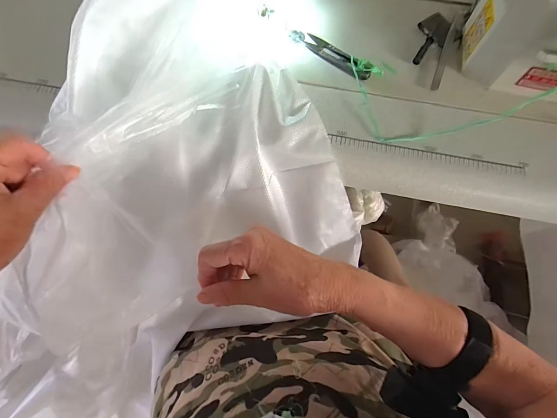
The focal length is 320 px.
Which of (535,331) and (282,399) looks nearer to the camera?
(282,399)

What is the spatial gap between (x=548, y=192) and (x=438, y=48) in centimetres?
20.9

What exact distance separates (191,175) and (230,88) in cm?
10.5

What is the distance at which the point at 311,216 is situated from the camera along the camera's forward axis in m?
0.394

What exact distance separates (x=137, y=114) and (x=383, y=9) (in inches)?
13.74

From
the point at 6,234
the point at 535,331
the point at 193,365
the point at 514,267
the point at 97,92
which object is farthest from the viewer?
the point at 514,267

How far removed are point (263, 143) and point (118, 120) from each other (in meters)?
0.136

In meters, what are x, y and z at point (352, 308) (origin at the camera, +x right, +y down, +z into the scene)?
(0.060, 0.081, 0.256)

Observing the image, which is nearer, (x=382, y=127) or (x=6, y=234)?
(x=6, y=234)

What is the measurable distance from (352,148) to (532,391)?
26.2 centimetres

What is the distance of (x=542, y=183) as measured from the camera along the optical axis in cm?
33.7

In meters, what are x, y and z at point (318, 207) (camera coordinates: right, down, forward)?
(0.047, -0.002, 0.376)

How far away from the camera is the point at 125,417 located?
0.623 m

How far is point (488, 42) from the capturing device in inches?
13.68

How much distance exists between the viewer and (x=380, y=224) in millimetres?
966

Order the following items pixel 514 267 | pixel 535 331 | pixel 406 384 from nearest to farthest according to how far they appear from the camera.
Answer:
pixel 406 384 < pixel 535 331 < pixel 514 267

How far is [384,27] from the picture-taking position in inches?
16.16

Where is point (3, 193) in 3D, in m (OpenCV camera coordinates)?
(-0.193, -0.011, 0.220)

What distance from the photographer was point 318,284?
0.816 feet

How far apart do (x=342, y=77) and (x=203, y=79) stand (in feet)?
0.541

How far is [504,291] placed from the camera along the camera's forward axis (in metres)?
0.861

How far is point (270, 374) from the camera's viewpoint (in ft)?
1.053

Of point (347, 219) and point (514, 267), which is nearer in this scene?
point (347, 219)
